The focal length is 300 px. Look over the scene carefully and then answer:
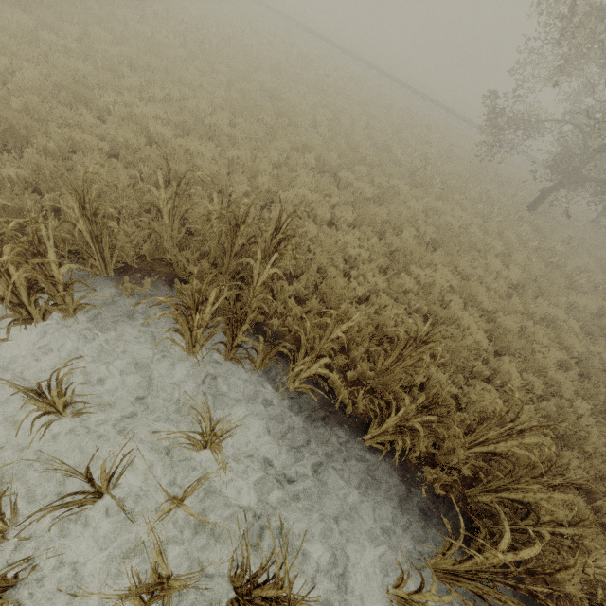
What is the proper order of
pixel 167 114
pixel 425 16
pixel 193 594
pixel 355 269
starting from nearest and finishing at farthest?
pixel 193 594
pixel 355 269
pixel 167 114
pixel 425 16

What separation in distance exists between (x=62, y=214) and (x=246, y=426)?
4.65 metres

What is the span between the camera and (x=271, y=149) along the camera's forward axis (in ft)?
27.3

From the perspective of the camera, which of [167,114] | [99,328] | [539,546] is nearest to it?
[539,546]

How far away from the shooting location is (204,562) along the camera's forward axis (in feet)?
10.7

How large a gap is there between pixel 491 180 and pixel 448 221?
316 inches

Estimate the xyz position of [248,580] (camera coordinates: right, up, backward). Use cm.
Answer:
(-54, -275, -300)

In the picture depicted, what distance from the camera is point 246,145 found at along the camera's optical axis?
8523 millimetres

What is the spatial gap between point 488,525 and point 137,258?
21.1 feet

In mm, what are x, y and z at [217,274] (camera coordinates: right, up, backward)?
(-1445, 487, -5109)

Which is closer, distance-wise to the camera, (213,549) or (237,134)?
(213,549)

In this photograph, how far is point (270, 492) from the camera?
381 centimetres

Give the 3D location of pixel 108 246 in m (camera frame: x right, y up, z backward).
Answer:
(-2.65, 0.77, -4.12)

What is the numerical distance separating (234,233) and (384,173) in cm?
852

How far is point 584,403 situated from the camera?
6.12 m

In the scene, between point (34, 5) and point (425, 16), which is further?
point (425, 16)

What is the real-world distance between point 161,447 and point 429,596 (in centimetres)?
326

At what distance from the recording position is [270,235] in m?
4.49

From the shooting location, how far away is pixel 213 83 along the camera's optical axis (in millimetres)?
10766

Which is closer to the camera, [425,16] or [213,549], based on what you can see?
[213,549]

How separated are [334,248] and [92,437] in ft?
16.7

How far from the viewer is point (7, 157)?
5164 mm

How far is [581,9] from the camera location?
10750mm
